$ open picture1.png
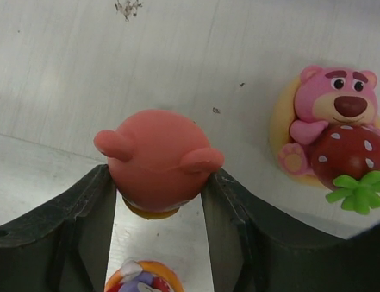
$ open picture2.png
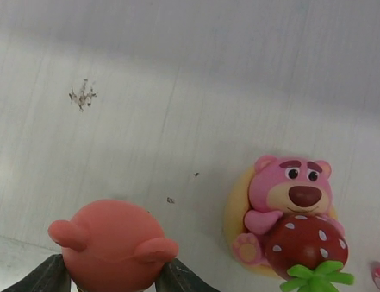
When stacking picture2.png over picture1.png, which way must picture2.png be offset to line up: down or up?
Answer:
Up.
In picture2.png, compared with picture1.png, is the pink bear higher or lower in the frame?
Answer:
Lower.
